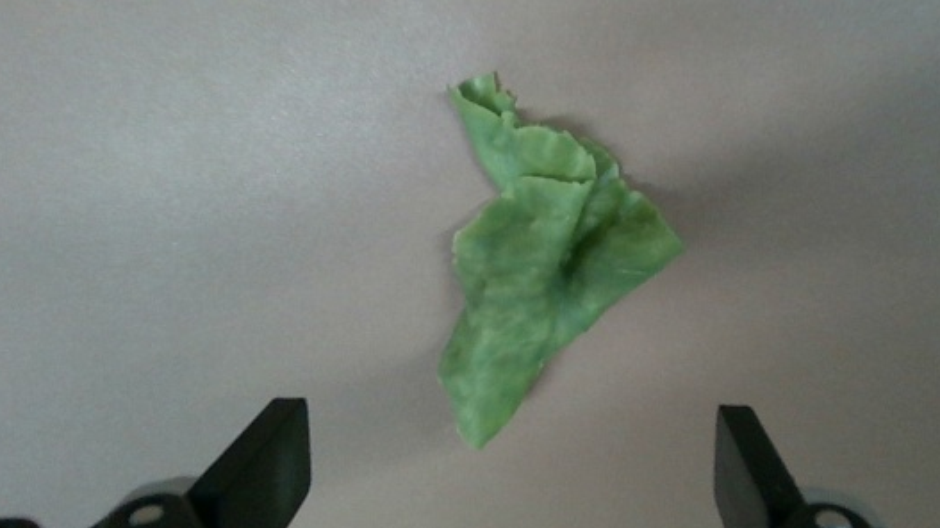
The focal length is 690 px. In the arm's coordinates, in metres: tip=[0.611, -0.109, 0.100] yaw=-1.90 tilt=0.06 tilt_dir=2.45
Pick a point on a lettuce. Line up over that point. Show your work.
Lettuce: at (546, 257)
Going straight down, the gripper lands at: (532, 320)
Error right in the picture ~ 0.005 m
Error up in the picture ~ 0.022 m
Picture right, in the arm's axes = (cos(yaw), sin(yaw)) = (cos(-1.90), sin(-1.90)) = (-0.323, -0.946)
Picture up, in the arm's axes = (-sin(yaw), cos(yaw)) = (0.946, -0.323)
Move = error right * picture right + error up * picture up = 0.005 * (-0.323, -0.946) + 0.022 * (0.946, -0.323) = (0.019, -0.012) m
Goal = tip + move = (0.611, -0.109) + (0.019, -0.012) = (0.630, -0.121) m
Length of the move = sqrt(0.019**2 + (-0.012)**2) = 0.022 m
Lined up already (within 0.02 m)? 0.022 >= 0.02, so no
